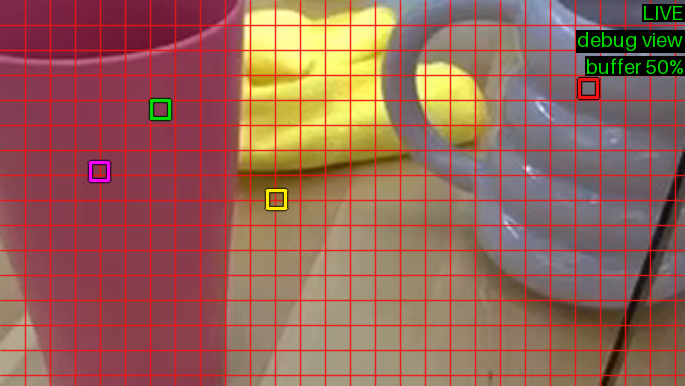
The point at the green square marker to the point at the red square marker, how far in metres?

around 0.140 meters

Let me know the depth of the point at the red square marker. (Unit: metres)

around 0.271 meters

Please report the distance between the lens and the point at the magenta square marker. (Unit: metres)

around 0.196 meters

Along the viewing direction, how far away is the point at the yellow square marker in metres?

around 0.368 meters

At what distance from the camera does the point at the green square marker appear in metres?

around 0.196 meters

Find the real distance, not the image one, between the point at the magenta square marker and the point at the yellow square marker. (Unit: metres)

around 0.175 meters

